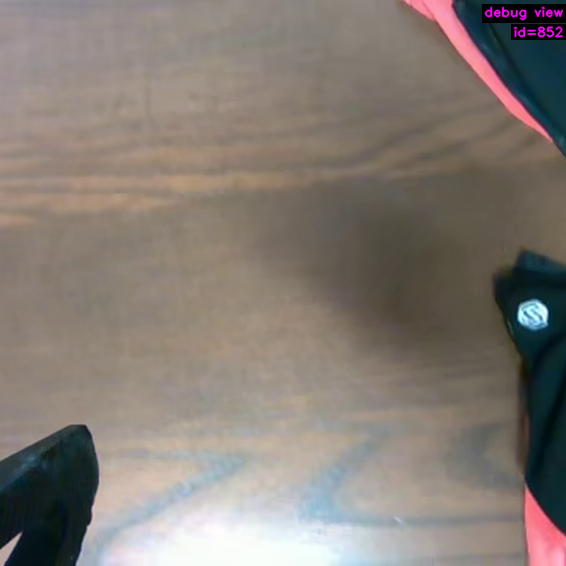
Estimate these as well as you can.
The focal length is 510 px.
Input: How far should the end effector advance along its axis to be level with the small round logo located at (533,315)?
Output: 21.4 centimetres
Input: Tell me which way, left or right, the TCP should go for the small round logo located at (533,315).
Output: right
